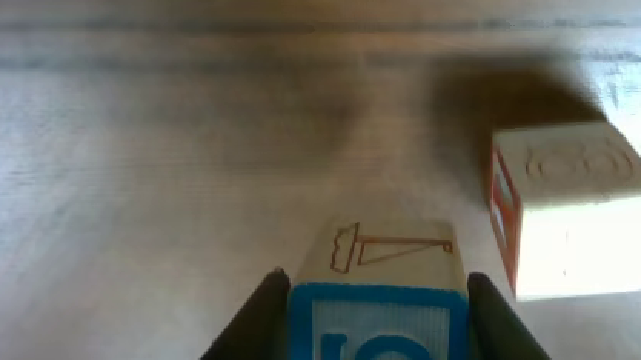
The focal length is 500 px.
Input: From the tips of the fingers, how far is it to the blue-topped block (inches)? Return JSON.
Output: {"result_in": 0.6}
